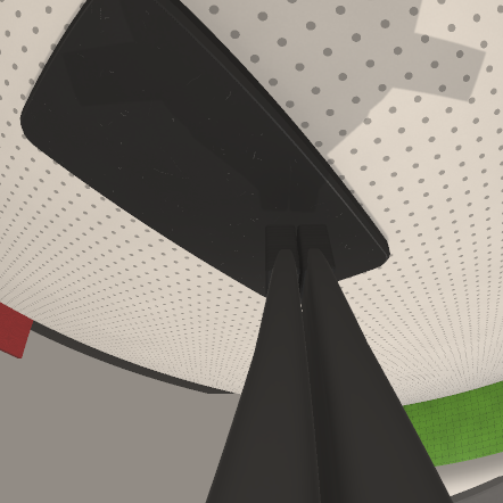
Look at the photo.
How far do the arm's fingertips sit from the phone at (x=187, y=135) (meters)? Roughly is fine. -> 0.05 meters in a straight line.
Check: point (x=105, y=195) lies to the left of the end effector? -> yep
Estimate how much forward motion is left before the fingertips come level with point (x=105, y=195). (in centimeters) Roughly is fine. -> 2 centimeters forward.
